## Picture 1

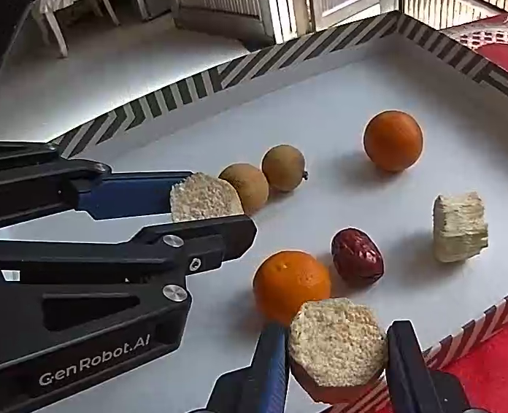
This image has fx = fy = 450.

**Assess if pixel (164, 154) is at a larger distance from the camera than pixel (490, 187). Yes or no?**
Yes

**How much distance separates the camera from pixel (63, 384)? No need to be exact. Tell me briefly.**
Approximately 4 inches.

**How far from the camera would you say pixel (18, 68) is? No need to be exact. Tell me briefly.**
104 inches, roughly.

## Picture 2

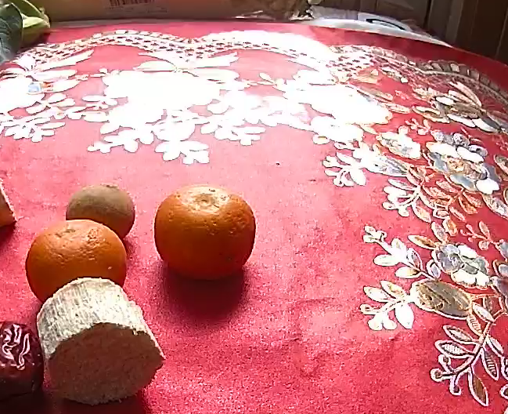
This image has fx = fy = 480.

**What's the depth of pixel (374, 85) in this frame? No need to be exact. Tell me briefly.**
Depth: 14 inches.

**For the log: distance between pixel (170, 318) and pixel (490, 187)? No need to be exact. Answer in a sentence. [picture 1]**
It's about 7 inches.

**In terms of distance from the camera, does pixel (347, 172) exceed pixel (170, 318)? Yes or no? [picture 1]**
Yes

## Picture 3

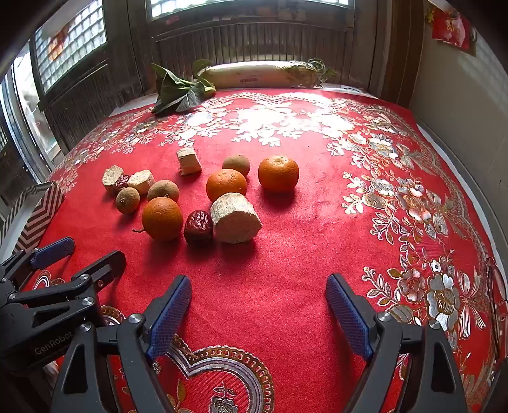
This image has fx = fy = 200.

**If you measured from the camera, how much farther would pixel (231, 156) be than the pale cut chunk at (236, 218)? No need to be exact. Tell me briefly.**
Roughly 2 inches farther from the camera.

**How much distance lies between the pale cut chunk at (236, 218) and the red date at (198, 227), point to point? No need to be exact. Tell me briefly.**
Just about 1 inch.

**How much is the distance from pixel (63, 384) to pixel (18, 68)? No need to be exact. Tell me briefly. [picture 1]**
Close to 124 inches.

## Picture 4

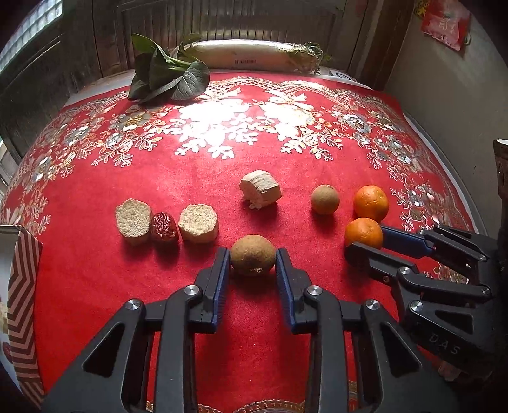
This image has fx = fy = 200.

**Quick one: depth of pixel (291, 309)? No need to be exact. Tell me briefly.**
About 3 inches.

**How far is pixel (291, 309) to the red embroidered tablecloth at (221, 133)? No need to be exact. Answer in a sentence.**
My estimate is 7 inches.

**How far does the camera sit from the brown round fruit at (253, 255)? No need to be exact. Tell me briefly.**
4 inches from the camera.

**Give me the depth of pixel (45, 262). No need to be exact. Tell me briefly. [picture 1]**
4 inches.

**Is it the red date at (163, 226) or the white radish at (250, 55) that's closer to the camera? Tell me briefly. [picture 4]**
Going with the red date.

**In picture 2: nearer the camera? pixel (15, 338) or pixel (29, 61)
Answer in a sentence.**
It looks like pixel (15, 338) is nearer.

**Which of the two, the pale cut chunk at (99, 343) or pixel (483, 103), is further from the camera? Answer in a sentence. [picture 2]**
That would be pixel (483, 103).

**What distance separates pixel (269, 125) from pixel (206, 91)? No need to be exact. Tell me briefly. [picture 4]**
Approximately 5 inches.

